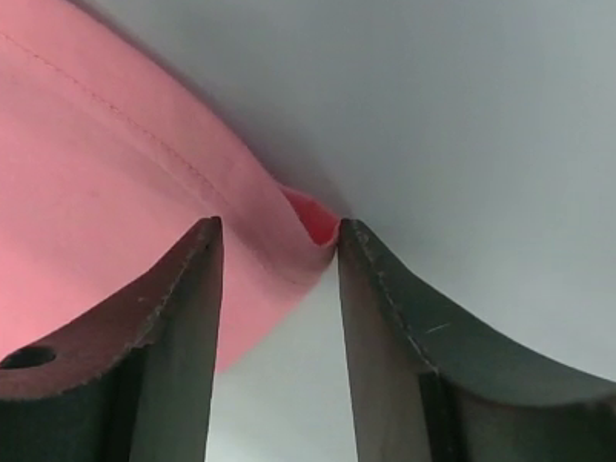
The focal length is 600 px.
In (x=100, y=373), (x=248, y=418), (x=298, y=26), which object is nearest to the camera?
(x=100, y=373)

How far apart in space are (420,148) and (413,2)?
0.029 meters

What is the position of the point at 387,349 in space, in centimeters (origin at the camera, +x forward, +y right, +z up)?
(8.5, 1.1, -1.7)

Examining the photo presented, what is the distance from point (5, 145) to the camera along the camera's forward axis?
6.24 inches

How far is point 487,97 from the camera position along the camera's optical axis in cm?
12.2

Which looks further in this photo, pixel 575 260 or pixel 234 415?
pixel 234 415

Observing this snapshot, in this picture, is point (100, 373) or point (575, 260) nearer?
point (100, 373)

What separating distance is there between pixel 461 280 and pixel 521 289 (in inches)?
0.52

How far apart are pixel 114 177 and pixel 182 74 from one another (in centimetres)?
3.4

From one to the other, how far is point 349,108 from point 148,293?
0.061 m

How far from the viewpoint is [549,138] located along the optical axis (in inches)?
4.81

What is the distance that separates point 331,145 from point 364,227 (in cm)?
2.0

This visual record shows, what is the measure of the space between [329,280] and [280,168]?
30mm

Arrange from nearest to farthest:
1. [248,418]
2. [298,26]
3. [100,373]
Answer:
[100,373], [298,26], [248,418]

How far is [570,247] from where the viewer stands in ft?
0.429

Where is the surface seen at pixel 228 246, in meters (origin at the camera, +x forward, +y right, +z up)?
(0.153, -0.021, -0.004)

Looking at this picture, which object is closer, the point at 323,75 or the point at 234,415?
the point at 323,75

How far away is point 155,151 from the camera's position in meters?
0.147

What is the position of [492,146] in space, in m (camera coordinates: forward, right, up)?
(0.126, 0.038, 0.017)

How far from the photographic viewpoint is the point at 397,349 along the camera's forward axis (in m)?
0.079

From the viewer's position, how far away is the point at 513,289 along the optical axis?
13.8cm

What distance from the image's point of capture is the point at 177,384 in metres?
0.088

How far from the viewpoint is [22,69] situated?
0.147 m
